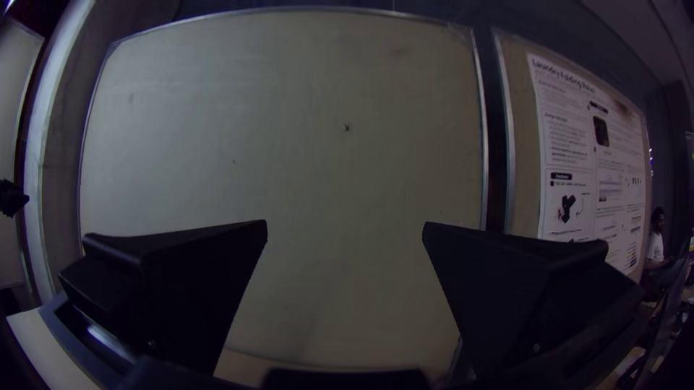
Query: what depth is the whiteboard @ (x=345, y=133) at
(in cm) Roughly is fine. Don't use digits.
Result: sixty-one centimetres
